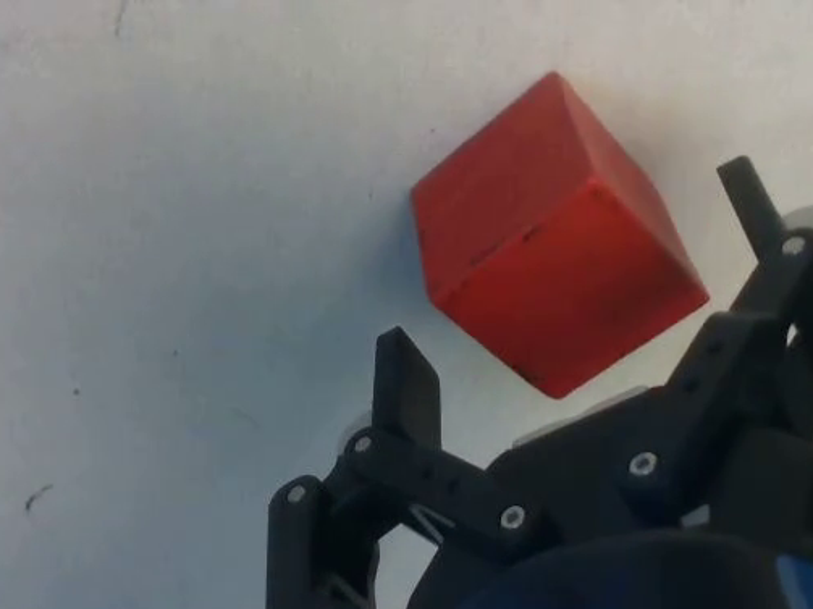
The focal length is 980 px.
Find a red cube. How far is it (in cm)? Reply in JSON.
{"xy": [555, 231], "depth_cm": 21.7}
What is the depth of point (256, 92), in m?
0.241
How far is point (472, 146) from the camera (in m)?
0.252
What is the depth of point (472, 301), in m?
0.228
